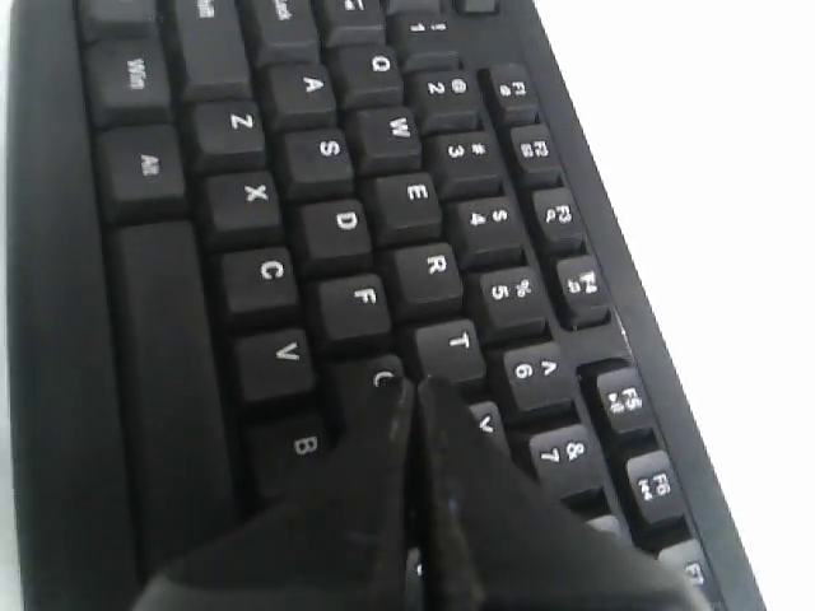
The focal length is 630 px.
What direction, left or right, puts the gripper in line with the keyboard at <284, 204>? Left
how far forward must the claw go to be level with the keyboard at <284, 204> 41 millimeters
How much should the hand move up or down, in its own frame, to line up with the keyboard at <284, 204>? Up: 39 millimeters
